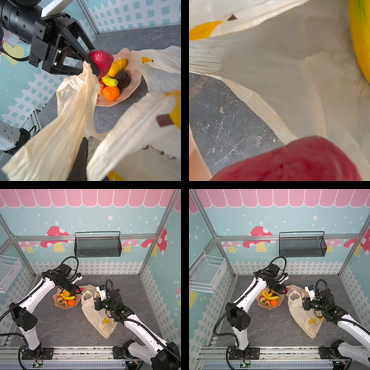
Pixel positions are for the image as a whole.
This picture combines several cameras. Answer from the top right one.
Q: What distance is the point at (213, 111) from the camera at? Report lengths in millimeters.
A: 302 millimeters.
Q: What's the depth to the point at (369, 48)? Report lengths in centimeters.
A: 34.0 centimeters or so.
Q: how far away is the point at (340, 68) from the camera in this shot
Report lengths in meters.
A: Its depth is about 0.365 meters.
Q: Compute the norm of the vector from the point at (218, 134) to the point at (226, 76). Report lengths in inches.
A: About 2.7 inches, straight-line.
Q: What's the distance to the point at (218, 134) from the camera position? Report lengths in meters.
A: That's 0.304 meters.
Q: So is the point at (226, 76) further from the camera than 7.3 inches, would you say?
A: yes
